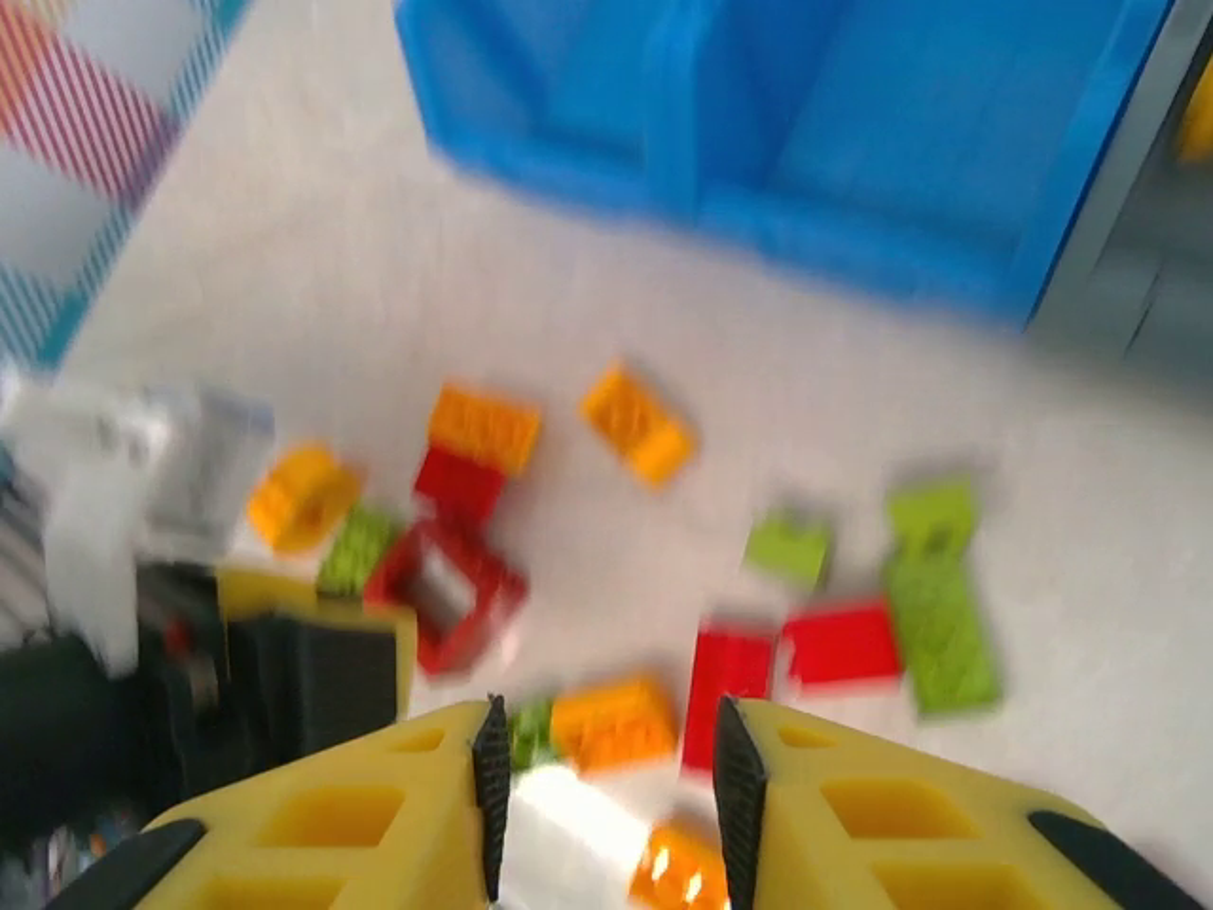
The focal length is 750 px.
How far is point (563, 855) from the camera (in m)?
0.345
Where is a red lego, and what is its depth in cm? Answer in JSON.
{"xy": [440, 573], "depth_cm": 40.3}
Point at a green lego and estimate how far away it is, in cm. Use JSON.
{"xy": [950, 662], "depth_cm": 29.2}
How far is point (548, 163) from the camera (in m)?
0.362
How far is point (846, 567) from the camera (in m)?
0.324
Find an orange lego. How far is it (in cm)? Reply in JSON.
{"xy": [489, 431], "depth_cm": 38.6}
